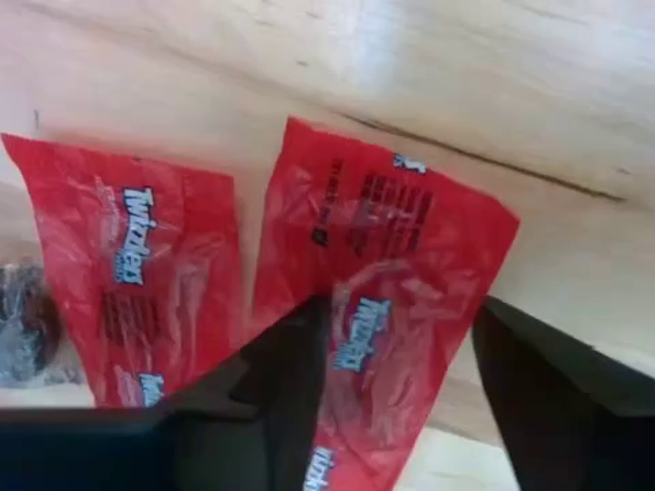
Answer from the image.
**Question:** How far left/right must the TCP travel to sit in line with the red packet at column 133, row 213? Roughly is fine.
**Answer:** Around 0.06 m left.

